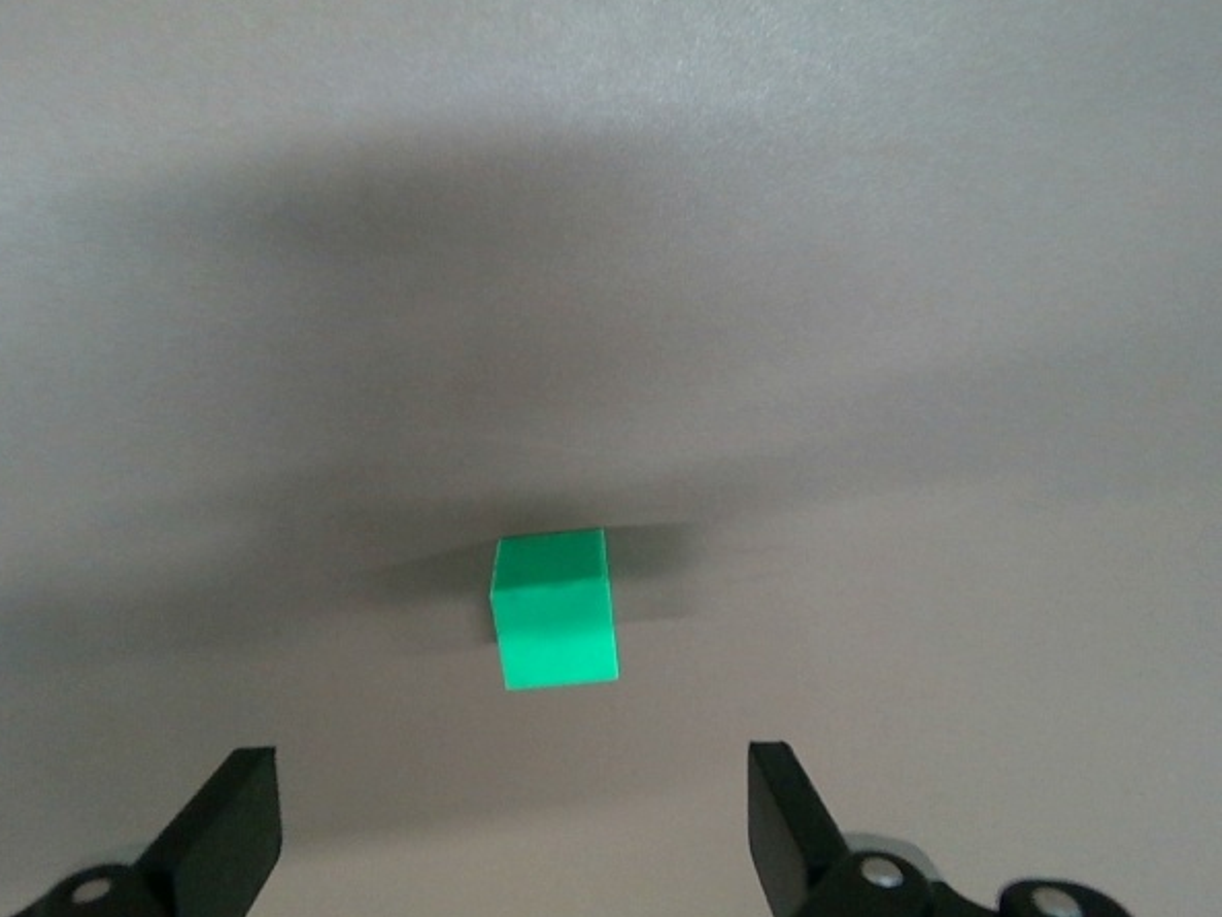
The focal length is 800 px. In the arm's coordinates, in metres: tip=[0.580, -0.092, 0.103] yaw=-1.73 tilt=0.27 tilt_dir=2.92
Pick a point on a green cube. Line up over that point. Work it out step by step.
Green cube: pixel (553, 608)
Spot straight below the gripper: (533, 558)
Gap right in the picture: about 0.006 m
Gap up in the picture: about -0.010 m
Picture right, in the arm's axes = (cos(yaw), sin(yaw)) = (cos(-1.73), sin(-1.73)) = (-0.159, -0.987)
Picture up, in the arm's axes = (-sin(yaw), cos(yaw)) = (0.987, -0.159)
Move = gap right * picture right + gap up * picture up = 0.006 * (-0.159, -0.987) + (-0.010) * (0.987, -0.159) = (-0.011, -0.004) m
New position = tip + move = (0.580, -0.092) + (-0.011, -0.004) = (0.569, -0.096) m
Distance to move = sqrt((-0.011)^2 + (-0.004)^2) = 0.012 m
Already lined up (within 0.02 m)? 0.012 < 0.02, so yes
